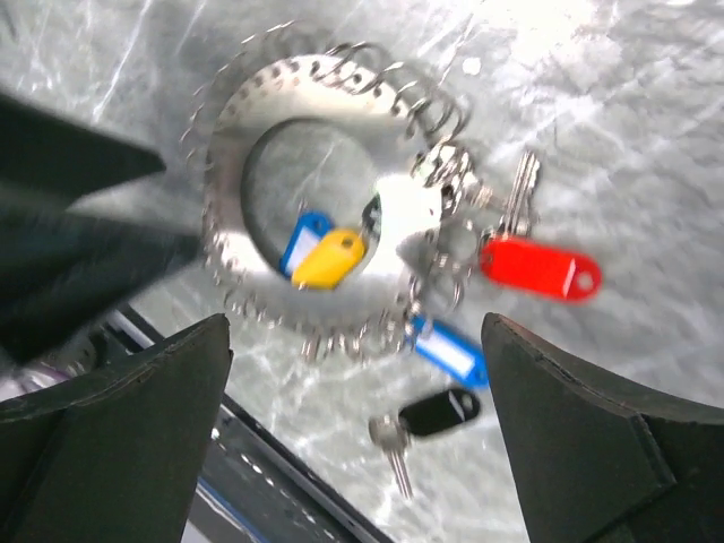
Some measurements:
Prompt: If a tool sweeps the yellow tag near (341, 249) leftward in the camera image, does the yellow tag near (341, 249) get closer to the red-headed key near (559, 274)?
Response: No

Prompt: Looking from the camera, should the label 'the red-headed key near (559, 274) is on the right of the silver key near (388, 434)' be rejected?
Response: No

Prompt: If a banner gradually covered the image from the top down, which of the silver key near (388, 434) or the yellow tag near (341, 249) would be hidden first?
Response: The yellow tag

